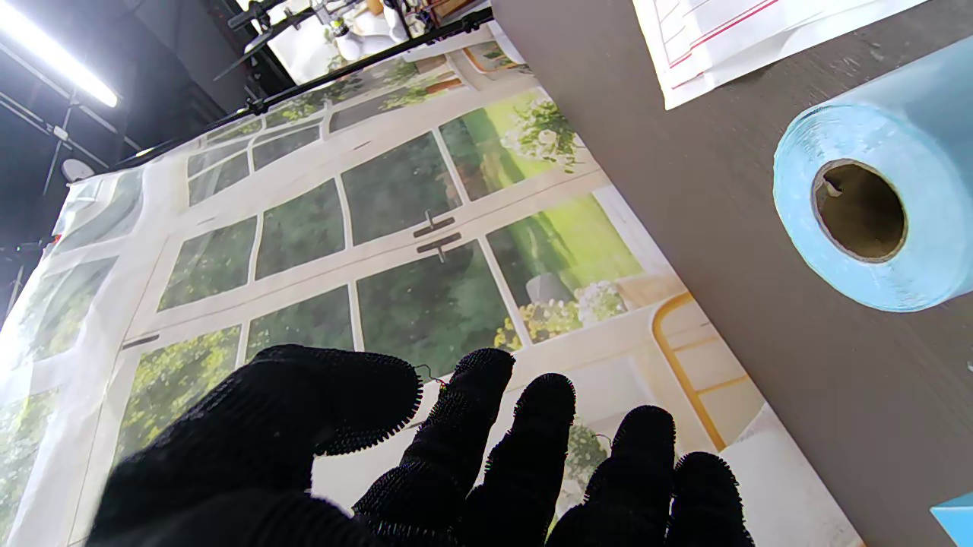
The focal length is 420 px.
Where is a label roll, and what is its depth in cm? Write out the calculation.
Location: (873, 204)
Endpoints: (873, 80), (873, 307)
Span in pixels = 307 − 80 = 227 px
Physical span ≈ 8.7 cm
Distance from the camera = focal length × physical span / span in pixels = 420 × 8.7 / 227 = 16.1 cm
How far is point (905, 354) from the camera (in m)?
0.240
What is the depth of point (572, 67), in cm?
60.1
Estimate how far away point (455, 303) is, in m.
0.571
